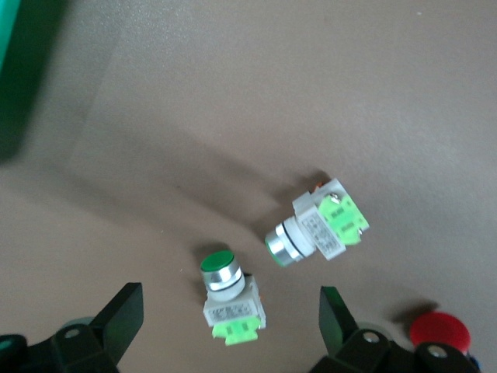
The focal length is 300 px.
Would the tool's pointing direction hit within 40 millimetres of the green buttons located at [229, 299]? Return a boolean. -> True
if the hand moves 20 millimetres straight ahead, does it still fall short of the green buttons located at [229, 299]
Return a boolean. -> True
